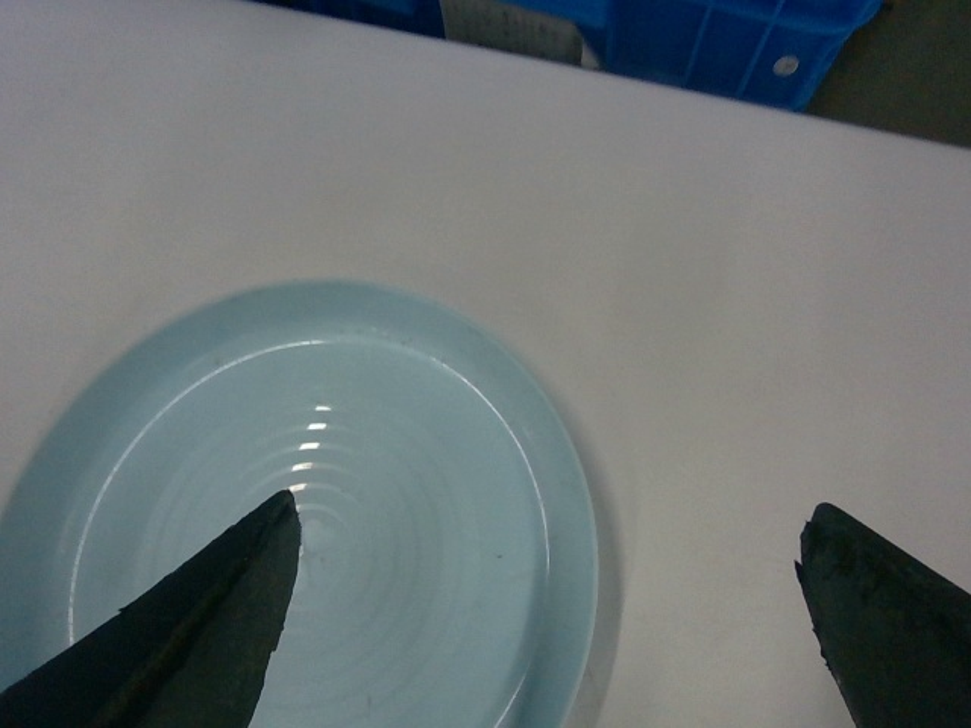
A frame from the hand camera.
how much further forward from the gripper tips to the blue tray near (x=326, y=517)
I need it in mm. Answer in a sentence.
The approach-axis offset between the TCP and the blue tray near (x=326, y=517) is 73 millimeters.
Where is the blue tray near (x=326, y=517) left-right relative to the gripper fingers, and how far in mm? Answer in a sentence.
Lining my fingers up with the blue tray near (x=326, y=517) takes a sideways move of 65 millimeters to the left.
